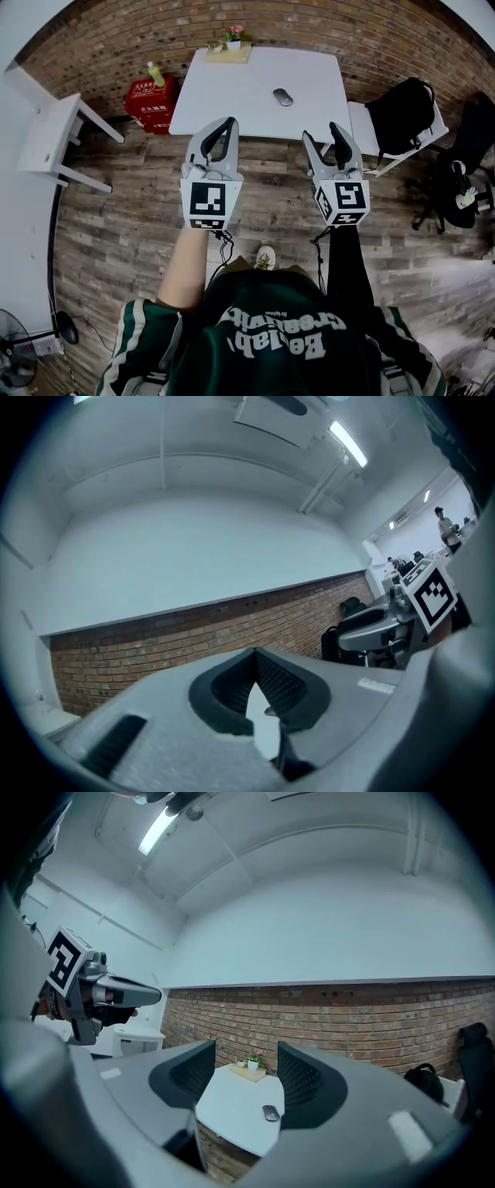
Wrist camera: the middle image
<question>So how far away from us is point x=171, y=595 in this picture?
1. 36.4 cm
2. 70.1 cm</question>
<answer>2.</answer>
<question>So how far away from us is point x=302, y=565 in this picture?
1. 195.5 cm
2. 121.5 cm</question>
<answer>2.</answer>
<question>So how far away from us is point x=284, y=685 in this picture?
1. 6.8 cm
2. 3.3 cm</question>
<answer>1.</answer>
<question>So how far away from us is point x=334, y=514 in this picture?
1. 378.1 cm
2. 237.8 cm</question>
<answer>2.</answer>
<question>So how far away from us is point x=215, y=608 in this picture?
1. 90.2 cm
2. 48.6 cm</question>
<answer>1.</answer>
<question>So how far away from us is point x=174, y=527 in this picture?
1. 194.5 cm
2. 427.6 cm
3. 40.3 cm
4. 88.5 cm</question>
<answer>4.</answer>
